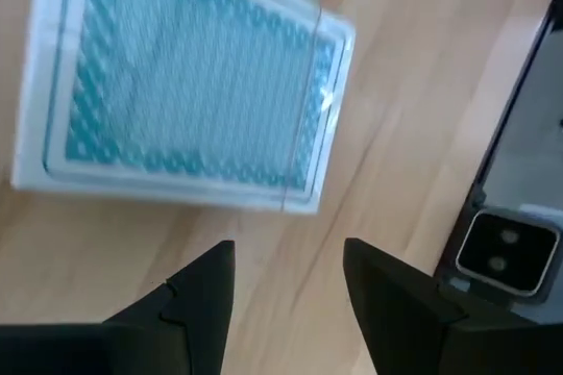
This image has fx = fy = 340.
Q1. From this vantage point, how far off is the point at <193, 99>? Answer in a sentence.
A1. From the look of it, the point at <193, 99> is 0.086 m from the camera.

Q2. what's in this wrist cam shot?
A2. A light wood surface seen past two black gripper fingers, with a teal-patterned item with a white border at the upper left and part of a dark and grey device at the right edge.

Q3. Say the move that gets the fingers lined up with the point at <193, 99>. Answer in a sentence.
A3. Relative to where the gripper currently aims, the point at <193, 99> lies 0.026 m to the left and 0.048 m up.

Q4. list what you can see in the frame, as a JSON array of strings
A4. ["black gripper fingers", "teal-patterned rectangular item with a white border", "light wood surface", "dark and grey device with a black rounded-square panel"]

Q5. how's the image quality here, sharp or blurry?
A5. It's fairly blurry and soft, though the lighting is bright enough to make out the main shapes.

